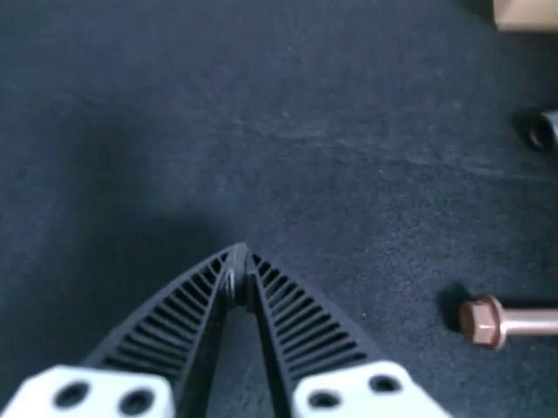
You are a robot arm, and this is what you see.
**Question:** Camera-to-loose bolt near (501,321) range?
(A) 6.6 centimetres (B) 13.6 centimetres (C) 28.2 centimetres
**Answer:** (B) 13.6 centimetres

**Question:** Camera-to-spot at (424,239) range?
(A) 59.8 centimetres (B) 8.7 centimetres (C) 16.5 centimetres (D) 31.4 centimetres
**Answer:** (C) 16.5 centimetres

**Question:** Camera-to-spot at (411,374) range?
(A) 14.7 centimetres (B) 26.1 centimetres
**Answer:** (A) 14.7 centimetres

**Question:** Camera-to-spot at (336,363) range?
(A) 11.7 centimetres (B) 16.4 centimetres (C) 8.4 centimetres (D) 23.0 centimetres
**Answer:** (C) 8.4 centimetres

**Question:** Camera-to-spot at (137,288) range?
(A) 4.4 centimetres (B) 32.3 centimetres (C) 8.5 centimetres (D) 16.5 centimetres
**Answer:** (D) 16.5 centimetres

**Question:** Camera-to-spot at (227,95) range?
(A) 19.8 centimetres (B) 28.4 centimetres (C) 13.8 centimetres (D) 9.6 centimetres
**Answer:** (A) 19.8 centimetres

**Question:** What depth would a depth sensor at the camera report for the spot at (84,171)?
(A) 18.8 centimetres (B) 44.4 centimetres (C) 68.2 centimetres (D) 28.8 centimetres
**Answer:** (A) 18.8 centimetres

**Question:** Say the depth of the spot at (454,400).
(A) 14.3 centimetres (B) 8.3 centimetres (C) 24.6 centimetres
**Answer:** (A) 14.3 centimetres

